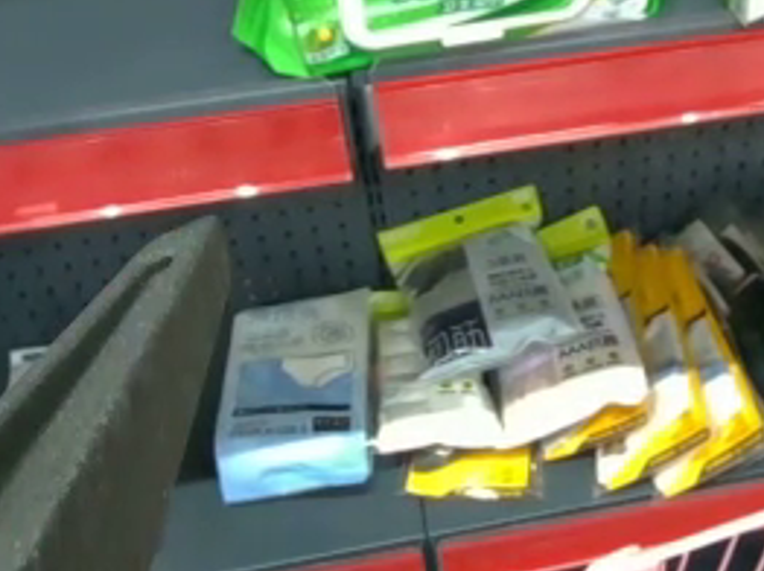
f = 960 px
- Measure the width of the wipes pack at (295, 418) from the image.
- Just about 11.9 cm.
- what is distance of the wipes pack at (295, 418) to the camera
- The depth is 79.3 cm.
